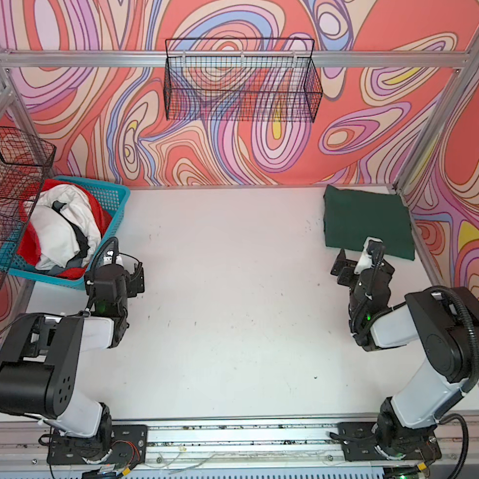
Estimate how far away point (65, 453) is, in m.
0.732
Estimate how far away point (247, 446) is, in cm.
75.4
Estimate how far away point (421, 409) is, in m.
0.590
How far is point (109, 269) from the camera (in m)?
0.762
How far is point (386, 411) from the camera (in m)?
0.685
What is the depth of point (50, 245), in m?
0.935
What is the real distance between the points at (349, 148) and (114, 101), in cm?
75.6
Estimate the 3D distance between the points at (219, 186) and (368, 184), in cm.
54.5
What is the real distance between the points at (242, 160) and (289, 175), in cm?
17.9
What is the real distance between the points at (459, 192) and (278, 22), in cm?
67.0
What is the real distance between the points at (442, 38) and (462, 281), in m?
0.640
